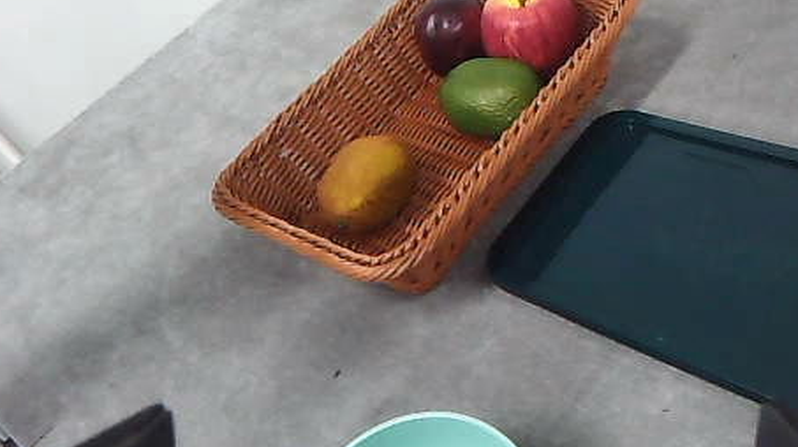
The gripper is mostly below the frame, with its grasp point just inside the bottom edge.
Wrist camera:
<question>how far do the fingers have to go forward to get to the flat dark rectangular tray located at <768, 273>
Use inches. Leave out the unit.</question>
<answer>11.5</answer>
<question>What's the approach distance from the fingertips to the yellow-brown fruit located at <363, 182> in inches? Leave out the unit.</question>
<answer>15.1</answer>
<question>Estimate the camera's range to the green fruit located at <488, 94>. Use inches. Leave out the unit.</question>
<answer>20.5</answer>
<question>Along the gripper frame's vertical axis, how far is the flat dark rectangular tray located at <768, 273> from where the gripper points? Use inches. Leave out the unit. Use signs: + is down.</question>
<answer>+4.1</answer>
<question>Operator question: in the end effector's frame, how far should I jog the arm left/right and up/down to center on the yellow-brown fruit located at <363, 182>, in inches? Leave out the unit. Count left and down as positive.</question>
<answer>+2.6, +3.1</answer>
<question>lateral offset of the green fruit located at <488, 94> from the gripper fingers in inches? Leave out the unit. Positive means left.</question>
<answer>-0.6</answer>
